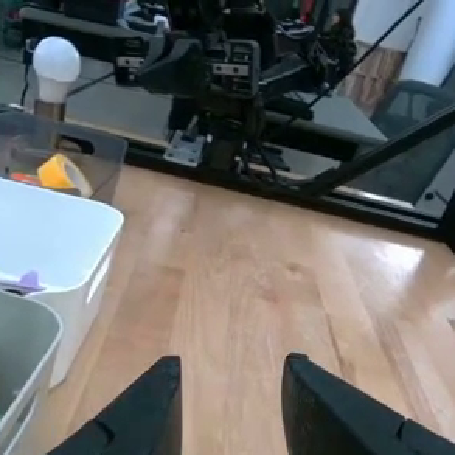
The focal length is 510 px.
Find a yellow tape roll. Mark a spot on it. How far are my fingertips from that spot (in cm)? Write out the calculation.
Where the fingertips would meet: pixel (229, 372), depth ≈ 11.0 cm
Yellow tape roll: pixel (59, 173), depth ≈ 50.2 cm
Forward = object depth - fingertip depth = 50.2 - 11.0 = 39.2 cm
Right of the fingertips ≈ -13.3 cm
Down from the fingertips ≈ -13.1 cm
Distance = √(forward² + right² + down²) = √(39.2² + (-13.3)² + (-13.1)²) = 43.4 cm
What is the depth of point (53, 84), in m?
0.618
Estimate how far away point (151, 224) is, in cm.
56.7
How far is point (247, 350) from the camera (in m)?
0.397
